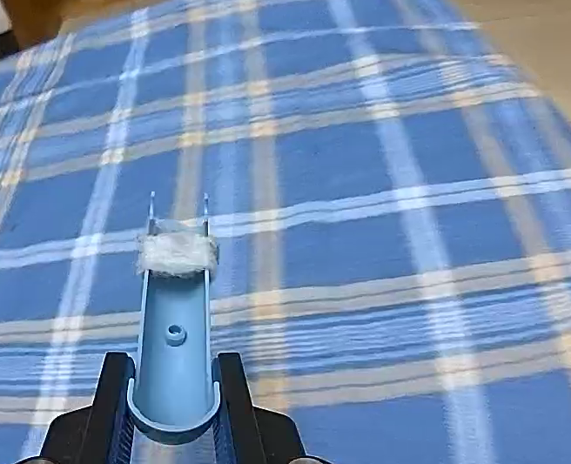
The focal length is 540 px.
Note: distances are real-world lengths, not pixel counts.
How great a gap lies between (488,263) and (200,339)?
13.1cm

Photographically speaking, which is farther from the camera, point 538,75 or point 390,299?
point 538,75

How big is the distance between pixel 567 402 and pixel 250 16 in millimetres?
316

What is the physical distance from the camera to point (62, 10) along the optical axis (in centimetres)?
194.9

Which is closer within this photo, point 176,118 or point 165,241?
point 165,241

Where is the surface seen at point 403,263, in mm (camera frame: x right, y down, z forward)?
(47, 12, 211)

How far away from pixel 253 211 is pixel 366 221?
0.166 ft

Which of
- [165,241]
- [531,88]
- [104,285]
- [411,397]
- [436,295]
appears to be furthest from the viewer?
[531,88]

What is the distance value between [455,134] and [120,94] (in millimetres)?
207

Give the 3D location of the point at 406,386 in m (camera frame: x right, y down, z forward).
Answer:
(0.043, 0.052, 0.176)

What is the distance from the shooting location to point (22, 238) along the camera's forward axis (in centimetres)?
25.0

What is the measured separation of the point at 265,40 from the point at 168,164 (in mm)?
124

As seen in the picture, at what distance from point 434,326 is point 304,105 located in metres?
0.15

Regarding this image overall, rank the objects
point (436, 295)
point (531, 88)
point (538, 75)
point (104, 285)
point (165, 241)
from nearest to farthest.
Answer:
point (165, 241) → point (436, 295) → point (104, 285) → point (531, 88) → point (538, 75)

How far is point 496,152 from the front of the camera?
247mm

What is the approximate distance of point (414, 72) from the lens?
295 mm

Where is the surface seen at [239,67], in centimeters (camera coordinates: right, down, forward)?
(-2.6, -10.2, 32.3)

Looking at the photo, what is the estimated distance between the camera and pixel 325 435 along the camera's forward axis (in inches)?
6.60

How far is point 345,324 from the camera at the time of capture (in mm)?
196

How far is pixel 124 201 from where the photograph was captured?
0.26 metres

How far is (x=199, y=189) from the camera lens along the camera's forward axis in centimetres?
25.6

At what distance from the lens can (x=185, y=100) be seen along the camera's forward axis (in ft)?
1.01
